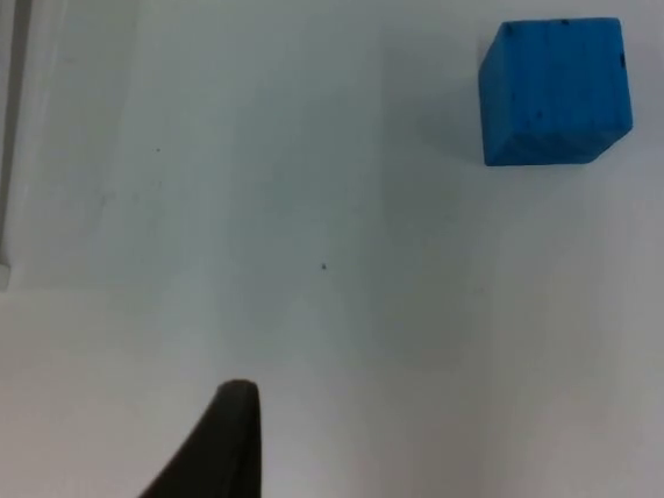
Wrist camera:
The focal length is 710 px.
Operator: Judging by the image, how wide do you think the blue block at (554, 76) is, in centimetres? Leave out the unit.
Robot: 6.4
